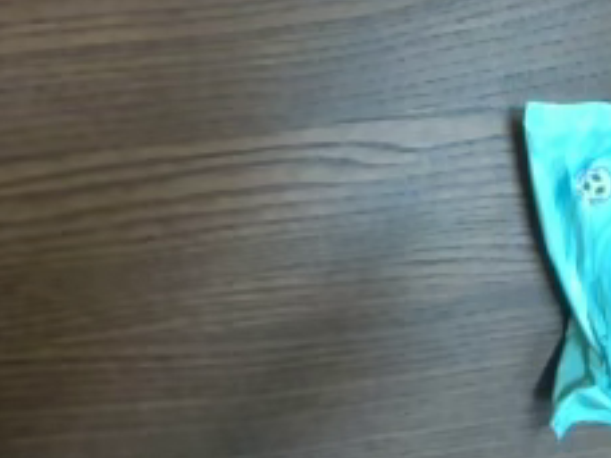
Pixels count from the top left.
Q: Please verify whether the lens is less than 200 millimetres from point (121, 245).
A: nope
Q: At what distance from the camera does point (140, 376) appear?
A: around 33.8 centimetres
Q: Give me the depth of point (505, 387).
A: around 33.8 centimetres
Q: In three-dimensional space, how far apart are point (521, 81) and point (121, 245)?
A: around 16.5 centimetres
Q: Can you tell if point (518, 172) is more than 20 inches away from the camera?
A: nope
